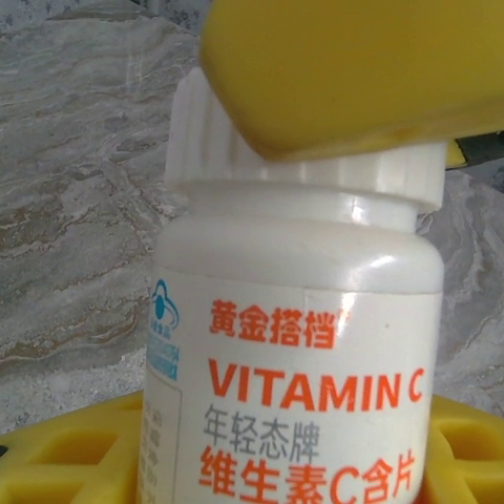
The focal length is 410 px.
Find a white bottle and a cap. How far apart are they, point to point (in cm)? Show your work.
White bottle: pixel (297, 282), depth ≈ 4.8 cm
Cap: pixel (209, 151), depth ≈ 5.4 cm
Offset in the image plane ≈ 2.0 cm
Depth offset = 5.4 - 4.8 = 0.6 cm
Total distance = √(offset in the image plane² + depth offset²) = √(2.0² + 0.6²) = 2.1 cm
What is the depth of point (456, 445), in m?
0.07
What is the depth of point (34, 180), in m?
0.35
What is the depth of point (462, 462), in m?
0.06
